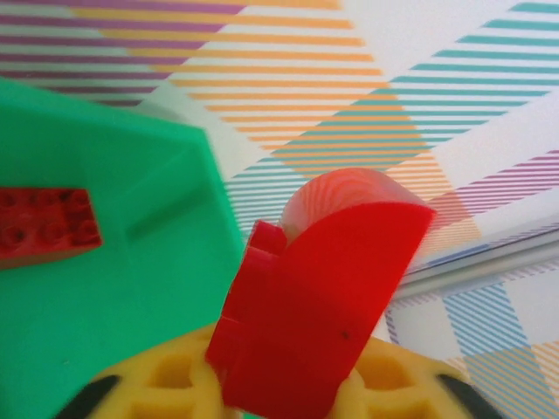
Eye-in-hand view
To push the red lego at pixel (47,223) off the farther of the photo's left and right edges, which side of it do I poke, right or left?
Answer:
left
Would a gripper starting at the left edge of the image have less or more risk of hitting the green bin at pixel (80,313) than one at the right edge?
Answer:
more
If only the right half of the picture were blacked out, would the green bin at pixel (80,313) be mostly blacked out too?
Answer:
no
